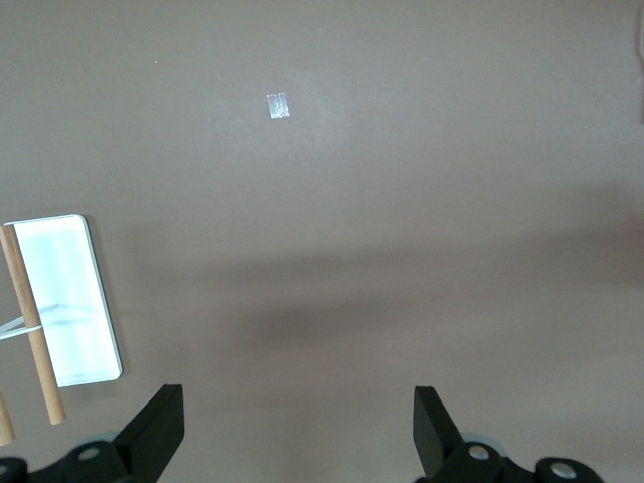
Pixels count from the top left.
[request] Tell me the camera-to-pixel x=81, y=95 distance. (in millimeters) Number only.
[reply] 501
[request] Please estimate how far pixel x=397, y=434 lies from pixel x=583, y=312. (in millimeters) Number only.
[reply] 337
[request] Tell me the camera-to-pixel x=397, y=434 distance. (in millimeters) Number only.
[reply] 607
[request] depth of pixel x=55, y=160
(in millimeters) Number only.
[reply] 515
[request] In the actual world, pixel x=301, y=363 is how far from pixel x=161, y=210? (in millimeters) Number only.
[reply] 296
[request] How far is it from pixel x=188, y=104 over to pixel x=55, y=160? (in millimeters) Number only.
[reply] 194
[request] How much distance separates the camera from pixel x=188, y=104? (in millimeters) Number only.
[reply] 509
